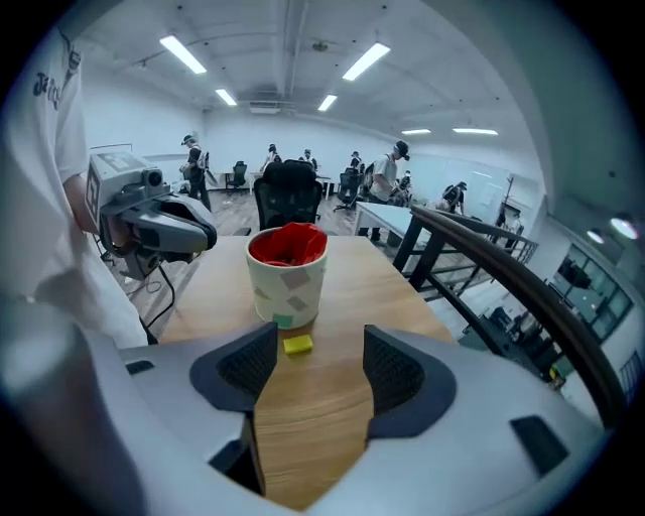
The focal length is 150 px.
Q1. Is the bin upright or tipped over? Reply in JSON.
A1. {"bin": "upright"}

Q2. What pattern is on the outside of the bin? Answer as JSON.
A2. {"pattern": "diamonds"}

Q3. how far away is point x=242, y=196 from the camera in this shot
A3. about 4547 millimetres

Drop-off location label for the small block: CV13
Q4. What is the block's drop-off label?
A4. CV13

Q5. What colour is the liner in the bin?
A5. The liner is red.

